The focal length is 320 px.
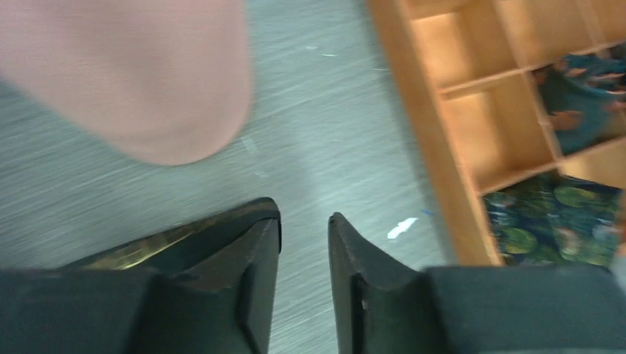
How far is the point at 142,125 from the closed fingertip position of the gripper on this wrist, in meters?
0.097

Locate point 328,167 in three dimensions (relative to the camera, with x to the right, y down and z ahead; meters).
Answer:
(0.017, -0.012, 0.276)

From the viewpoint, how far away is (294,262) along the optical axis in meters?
0.262

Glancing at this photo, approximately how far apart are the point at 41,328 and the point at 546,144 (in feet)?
1.056

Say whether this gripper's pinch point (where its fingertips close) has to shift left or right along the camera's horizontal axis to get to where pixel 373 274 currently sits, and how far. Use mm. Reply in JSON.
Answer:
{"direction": "right", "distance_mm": 18}

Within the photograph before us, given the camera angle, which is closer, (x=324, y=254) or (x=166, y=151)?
(x=166, y=151)

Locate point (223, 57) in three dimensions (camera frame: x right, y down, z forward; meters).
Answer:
(-0.042, -0.060, 0.154)

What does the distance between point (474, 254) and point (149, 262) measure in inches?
9.95

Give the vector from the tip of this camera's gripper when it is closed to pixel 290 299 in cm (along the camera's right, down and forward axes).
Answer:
(-1.2, 7.8, 10.9)

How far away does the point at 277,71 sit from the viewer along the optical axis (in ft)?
0.912

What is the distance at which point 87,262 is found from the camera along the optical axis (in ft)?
0.770

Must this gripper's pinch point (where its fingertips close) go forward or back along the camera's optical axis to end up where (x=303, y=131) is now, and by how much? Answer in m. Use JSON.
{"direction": "forward", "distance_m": 0.126}

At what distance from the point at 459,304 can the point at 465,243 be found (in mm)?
265

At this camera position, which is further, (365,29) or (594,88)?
(365,29)

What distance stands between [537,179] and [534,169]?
0.022 m

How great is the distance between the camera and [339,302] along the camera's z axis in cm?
10.4

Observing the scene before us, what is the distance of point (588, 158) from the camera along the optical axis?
29.3 cm

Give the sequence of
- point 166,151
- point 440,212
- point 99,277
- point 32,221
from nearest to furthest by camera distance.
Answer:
point 99,277
point 166,151
point 32,221
point 440,212

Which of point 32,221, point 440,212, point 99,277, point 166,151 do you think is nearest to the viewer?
point 99,277

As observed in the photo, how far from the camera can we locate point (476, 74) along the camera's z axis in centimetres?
30.6

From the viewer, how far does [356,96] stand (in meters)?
0.288

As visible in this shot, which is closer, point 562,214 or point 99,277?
point 99,277

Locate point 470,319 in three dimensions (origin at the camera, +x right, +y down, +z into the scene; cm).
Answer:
(1.6, 1.4, 3.1)

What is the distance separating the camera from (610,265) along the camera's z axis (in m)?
0.211

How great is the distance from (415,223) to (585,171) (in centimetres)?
17.1

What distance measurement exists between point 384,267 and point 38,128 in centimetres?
28.3

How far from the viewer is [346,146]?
0.281 meters
